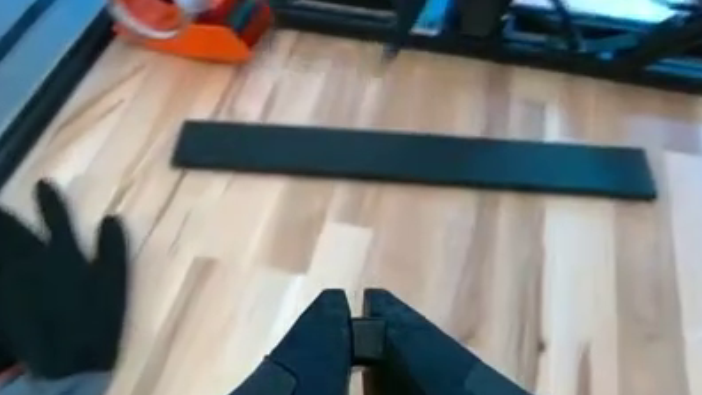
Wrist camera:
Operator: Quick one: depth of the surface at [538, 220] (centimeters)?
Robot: The camera is 46.9 centimeters from the surface at [538, 220].
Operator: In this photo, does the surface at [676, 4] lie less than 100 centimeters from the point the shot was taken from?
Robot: yes
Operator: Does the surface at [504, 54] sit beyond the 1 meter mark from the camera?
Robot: no
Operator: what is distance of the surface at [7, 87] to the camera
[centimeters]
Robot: 188.7 centimeters or so.
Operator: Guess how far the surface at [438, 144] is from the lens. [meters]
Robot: Looks like 0.508 meters.
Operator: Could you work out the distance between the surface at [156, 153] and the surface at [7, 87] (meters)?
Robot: Best guess: 1.752 meters.
